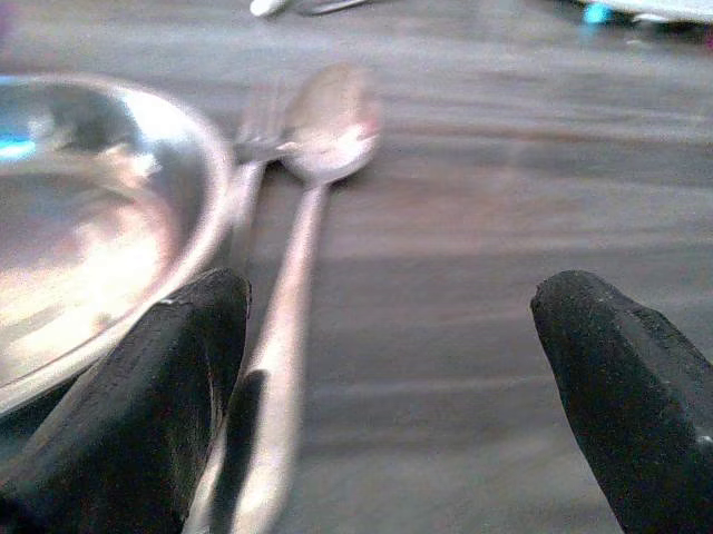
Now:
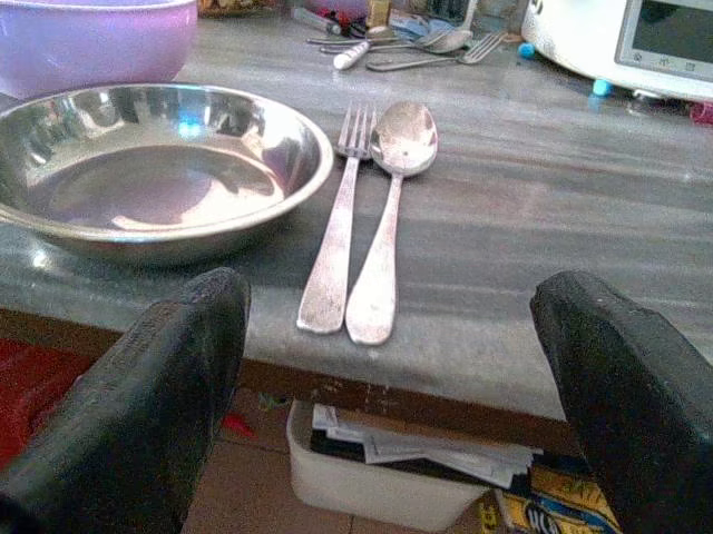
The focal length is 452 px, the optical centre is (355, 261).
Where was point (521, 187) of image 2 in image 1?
[495, 179]
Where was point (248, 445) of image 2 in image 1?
hidden
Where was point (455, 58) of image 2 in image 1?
out of view
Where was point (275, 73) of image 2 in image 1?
[173, 30]
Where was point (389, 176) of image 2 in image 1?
[305, 186]
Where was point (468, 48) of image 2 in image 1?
out of view
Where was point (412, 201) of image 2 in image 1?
[341, 223]
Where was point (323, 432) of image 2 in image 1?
hidden
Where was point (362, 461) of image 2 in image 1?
hidden
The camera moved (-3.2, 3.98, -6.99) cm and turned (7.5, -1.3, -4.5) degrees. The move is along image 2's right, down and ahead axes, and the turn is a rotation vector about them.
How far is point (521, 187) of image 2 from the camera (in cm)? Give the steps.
Same point in image 1: (495, 179)
Lens distortion: small
Without the rotation = (495, 179) rotated by (-7.5, 1.3, 4.5) degrees = (508, 250)
Parallax in y = 250 - 187 = 63 px
Pixels from centre = 250 - 261 = -11 px
Depth = (focal length * move down - pixels from centre * move ahead) / parallax = (452 * 3.98 - (-11) * (-6.99)) / 63 = (1798.96 - 76.89) / 63 = 1722.07 / 63 = 27.3 cm
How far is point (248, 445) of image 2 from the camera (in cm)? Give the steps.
Same point in image 1: hidden, so can't triangulate
Estimated depth ~ 86.1 cm
